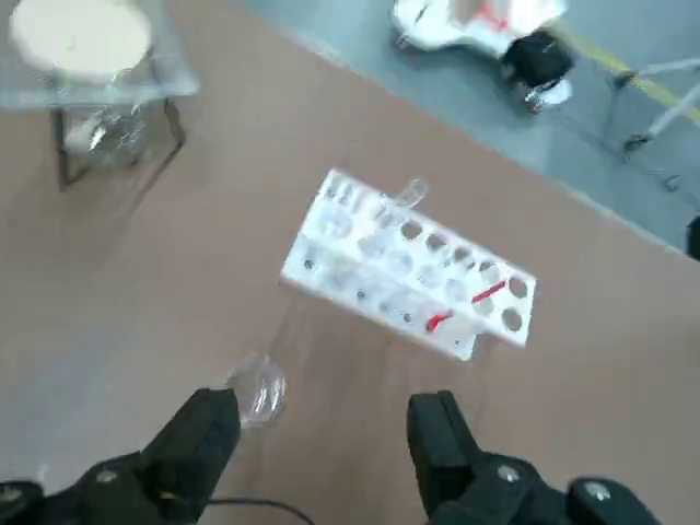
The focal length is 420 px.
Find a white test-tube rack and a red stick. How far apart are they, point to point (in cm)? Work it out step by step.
White test-tube rack: at (419, 289), depth ~ 35.8 cm
Red stick: at (494, 289), depth ~ 33.6 cm
Offset in the image plane ~ 5.7 cm
Depth offset = 35.8 - 33.6 = 2.2 cm
Distance = sqrt(offset in the image plane**2 + depth offset**2) = sqrt(5.7**2 + 2.2**2) = 6.1 cm
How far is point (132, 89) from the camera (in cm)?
29.9
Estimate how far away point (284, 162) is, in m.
0.473
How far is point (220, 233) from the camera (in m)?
0.417
